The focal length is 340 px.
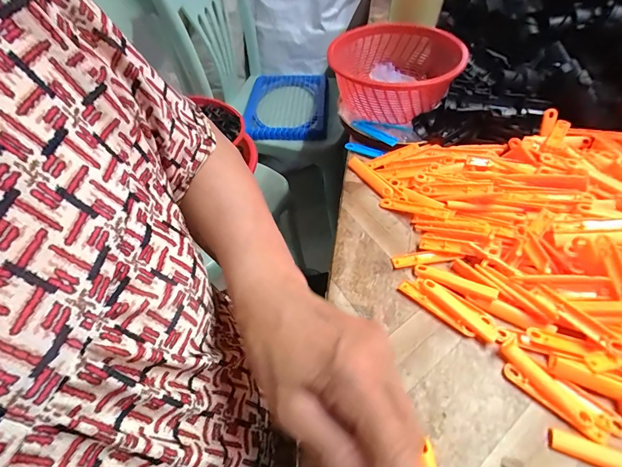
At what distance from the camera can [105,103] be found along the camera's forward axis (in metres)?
0.19

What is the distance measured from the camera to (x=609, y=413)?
0.26m

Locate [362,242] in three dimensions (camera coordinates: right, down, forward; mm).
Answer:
(56, 9, 367)

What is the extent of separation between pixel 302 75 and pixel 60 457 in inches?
46.31

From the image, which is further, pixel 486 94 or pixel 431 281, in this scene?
pixel 486 94

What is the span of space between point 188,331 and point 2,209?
117mm

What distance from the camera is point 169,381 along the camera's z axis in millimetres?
207

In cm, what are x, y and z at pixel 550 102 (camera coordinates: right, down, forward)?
(29.2, -15.9, 41.3)

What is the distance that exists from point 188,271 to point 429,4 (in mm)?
592

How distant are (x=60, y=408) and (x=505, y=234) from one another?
14.97 inches

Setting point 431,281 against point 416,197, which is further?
point 416,197

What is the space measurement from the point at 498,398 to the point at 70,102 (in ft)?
1.15

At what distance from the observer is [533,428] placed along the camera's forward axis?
0.840 feet

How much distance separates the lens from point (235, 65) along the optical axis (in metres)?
1.07

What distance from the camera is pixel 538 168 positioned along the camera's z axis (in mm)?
378

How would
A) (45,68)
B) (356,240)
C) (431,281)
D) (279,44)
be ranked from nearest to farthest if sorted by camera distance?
(45,68), (431,281), (356,240), (279,44)

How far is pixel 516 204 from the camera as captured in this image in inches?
13.93

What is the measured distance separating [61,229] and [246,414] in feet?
0.62

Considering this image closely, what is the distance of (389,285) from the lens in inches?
13.16

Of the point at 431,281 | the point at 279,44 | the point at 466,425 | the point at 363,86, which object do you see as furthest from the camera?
the point at 279,44

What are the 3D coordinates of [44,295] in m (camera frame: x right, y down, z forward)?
(-0.115, 0.027, 0.146)

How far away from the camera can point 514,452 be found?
24.6 centimetres

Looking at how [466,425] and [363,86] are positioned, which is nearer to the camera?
[466,425]
